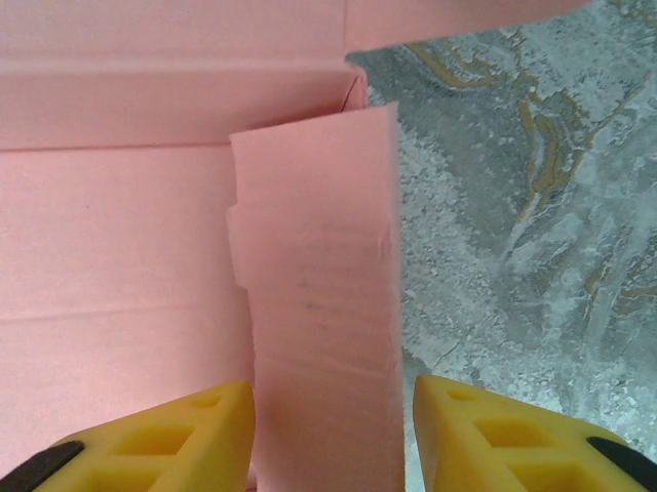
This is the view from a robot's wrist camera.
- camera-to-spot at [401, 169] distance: 0.113 meters
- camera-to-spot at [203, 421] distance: 0.072 meters
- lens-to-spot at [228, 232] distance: 0.108 meters
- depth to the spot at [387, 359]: 0.073 meters
